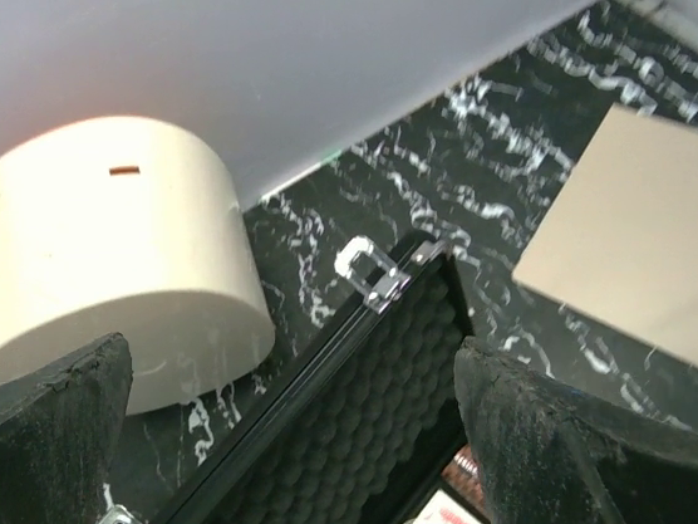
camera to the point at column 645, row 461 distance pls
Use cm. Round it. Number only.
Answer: 7
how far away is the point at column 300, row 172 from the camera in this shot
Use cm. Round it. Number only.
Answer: 67
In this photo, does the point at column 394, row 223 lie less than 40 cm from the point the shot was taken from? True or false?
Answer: False
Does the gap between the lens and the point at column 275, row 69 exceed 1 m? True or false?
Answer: False
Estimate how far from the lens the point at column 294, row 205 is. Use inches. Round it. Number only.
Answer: 26
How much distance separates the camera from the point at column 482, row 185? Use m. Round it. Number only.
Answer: 0.63
